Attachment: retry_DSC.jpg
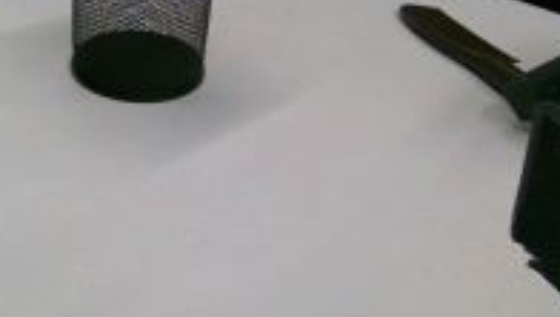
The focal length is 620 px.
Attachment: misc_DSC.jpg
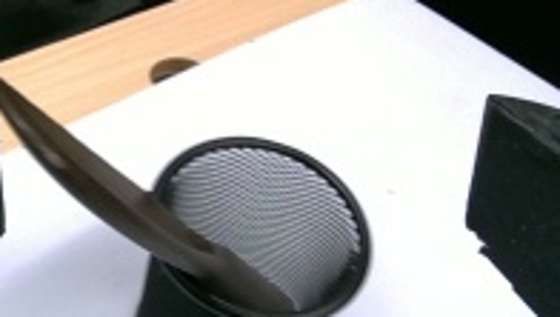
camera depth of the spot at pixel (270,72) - 473 millimetres.
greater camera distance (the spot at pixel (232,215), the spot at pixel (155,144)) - The spot at pixel (155,144).
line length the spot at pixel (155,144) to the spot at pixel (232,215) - 129 millimetres.
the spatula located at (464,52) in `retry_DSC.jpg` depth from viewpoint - 462 millimetres.
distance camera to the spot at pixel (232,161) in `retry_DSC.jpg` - 319 millimetres.
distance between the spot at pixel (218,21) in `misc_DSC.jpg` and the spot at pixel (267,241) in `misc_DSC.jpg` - 298 millimetres.
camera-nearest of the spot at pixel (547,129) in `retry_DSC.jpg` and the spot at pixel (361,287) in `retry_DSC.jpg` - The spot at pixel (547,129) in `retry_DSC.jpg`.
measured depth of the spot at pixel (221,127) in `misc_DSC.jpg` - 421 millimetres.
